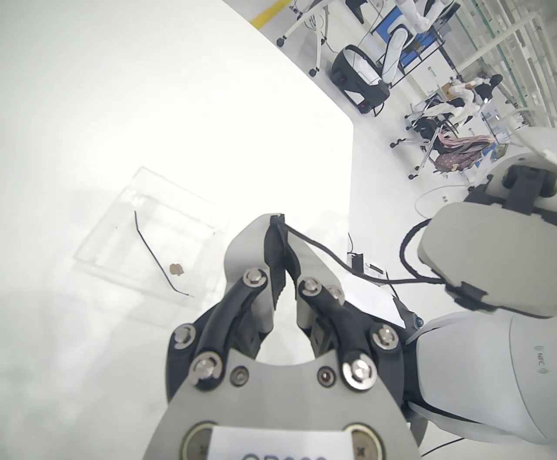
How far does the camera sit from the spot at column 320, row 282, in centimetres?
About 8.9 cm
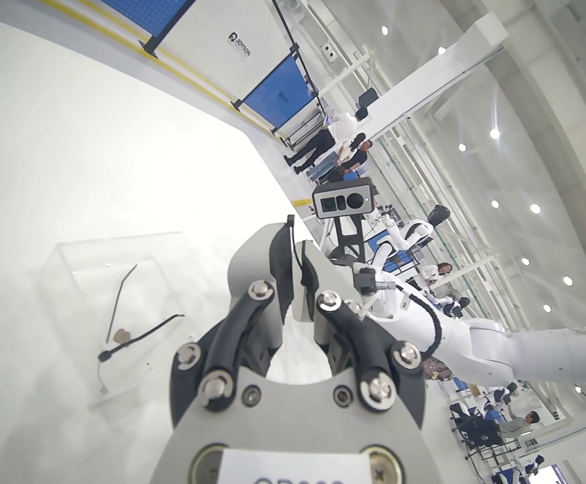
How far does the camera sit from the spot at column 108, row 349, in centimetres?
About 14.4 cm
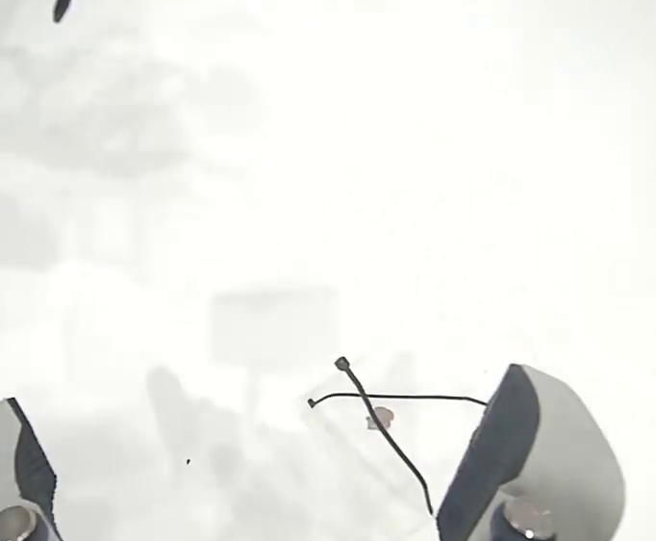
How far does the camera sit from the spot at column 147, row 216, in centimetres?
About 23.5 cm
